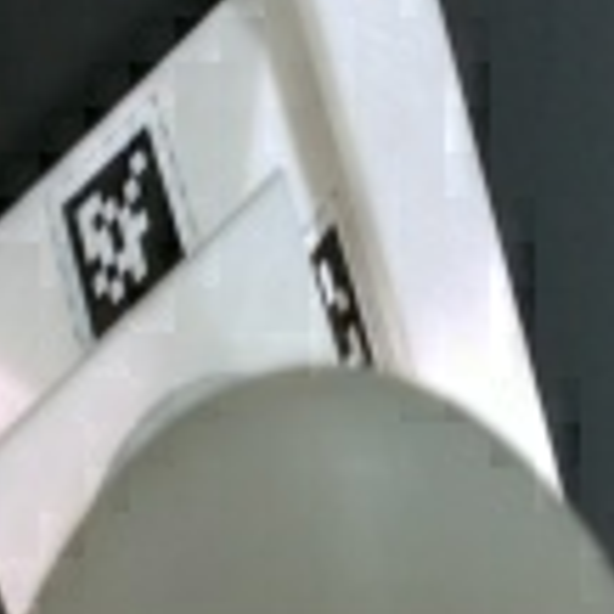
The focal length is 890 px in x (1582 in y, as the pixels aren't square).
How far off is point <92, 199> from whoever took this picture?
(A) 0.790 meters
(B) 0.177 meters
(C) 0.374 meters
B
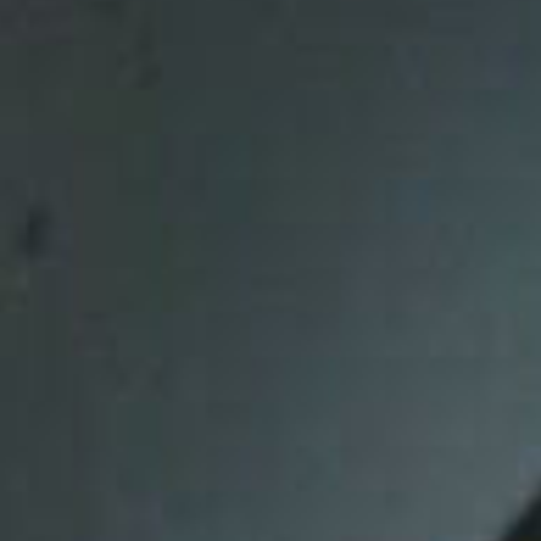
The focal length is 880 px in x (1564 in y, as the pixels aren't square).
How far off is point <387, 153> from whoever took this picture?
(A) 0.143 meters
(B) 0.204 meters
B
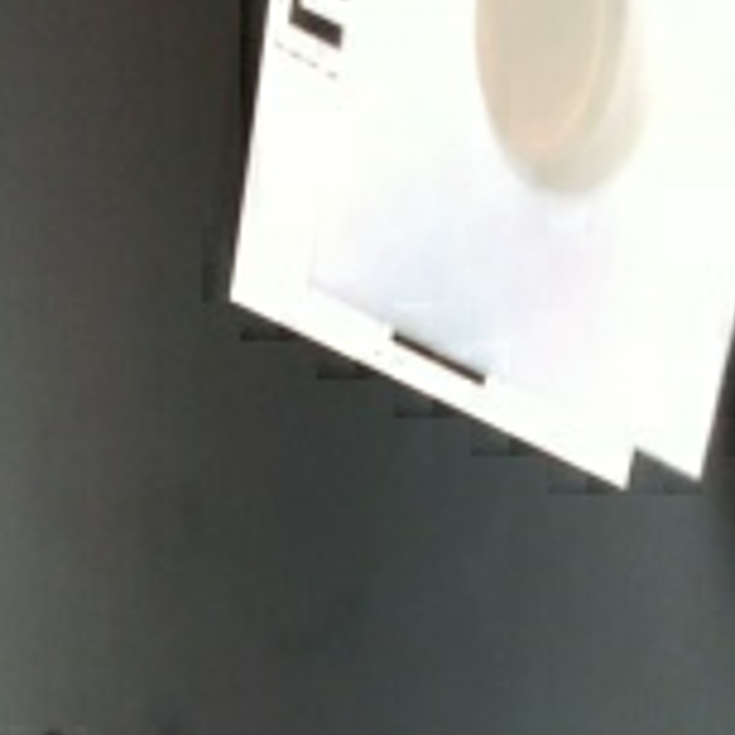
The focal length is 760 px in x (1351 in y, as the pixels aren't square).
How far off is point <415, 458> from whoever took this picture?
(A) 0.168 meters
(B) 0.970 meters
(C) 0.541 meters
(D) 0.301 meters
A
